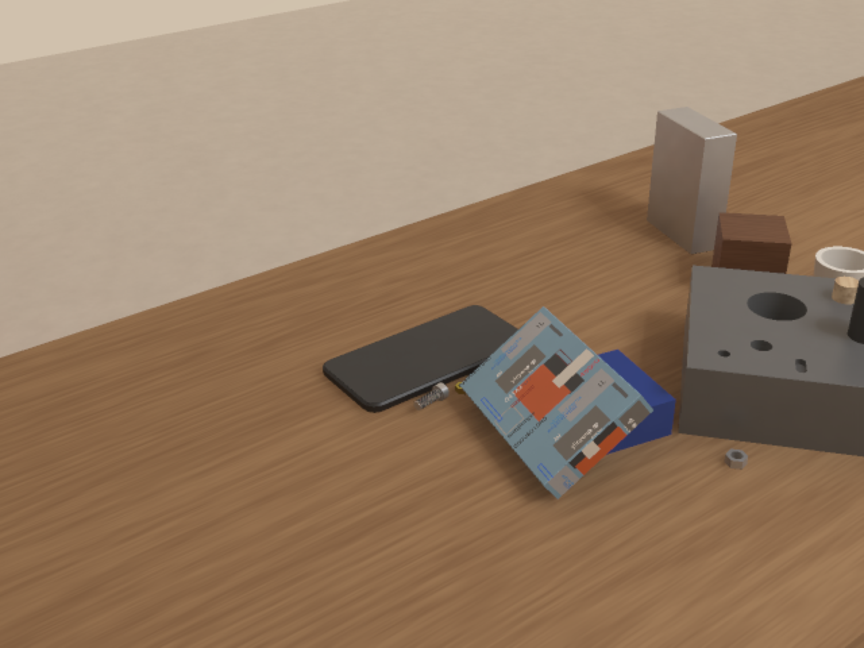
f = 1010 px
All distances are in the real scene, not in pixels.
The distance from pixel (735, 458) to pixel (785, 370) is 68 millimetres.
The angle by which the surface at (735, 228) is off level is 0°.
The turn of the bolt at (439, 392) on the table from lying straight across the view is 45°.
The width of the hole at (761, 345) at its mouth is 15 millimetres.
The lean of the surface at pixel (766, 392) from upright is 0°.
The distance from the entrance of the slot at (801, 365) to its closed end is 4 millimetres.
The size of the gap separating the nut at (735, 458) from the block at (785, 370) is 19 millimetres.
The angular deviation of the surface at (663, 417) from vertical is 0°.
